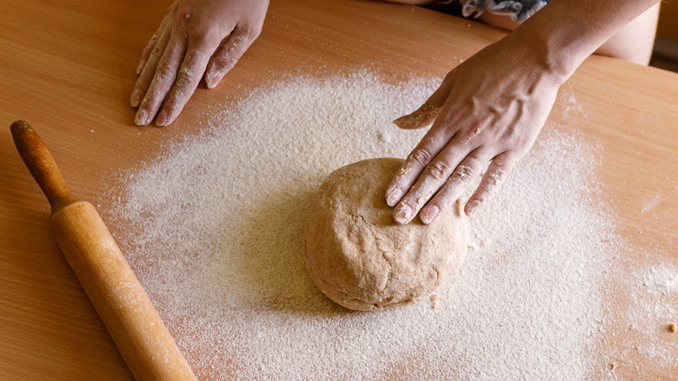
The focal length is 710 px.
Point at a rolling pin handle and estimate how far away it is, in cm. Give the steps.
Location: (41, 164)
Endpoints: (16, 122), (64, 205)
Apparent size = sqrt((64 - 16)^2 + (205 - 122)^2) = 96 px
True size: about 9.2 cm
Depth = focal length * true size / apparent size = 710 * 9.2 / 96 = 68.0 cm
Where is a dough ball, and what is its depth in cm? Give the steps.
Location: (376, 242)
Endpoints: (310, 212), (449, 273)
Apparent size = sqrt((449 - 310)^2 + (273 - 212)^2) = 152 px
True size: about 13.9 cm
Depth = focal length * true size / apparent size = 710 * 13.9 / 152 = 64.9 cm
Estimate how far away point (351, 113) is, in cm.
77.9
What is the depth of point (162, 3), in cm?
82.5
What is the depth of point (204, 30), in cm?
75.8
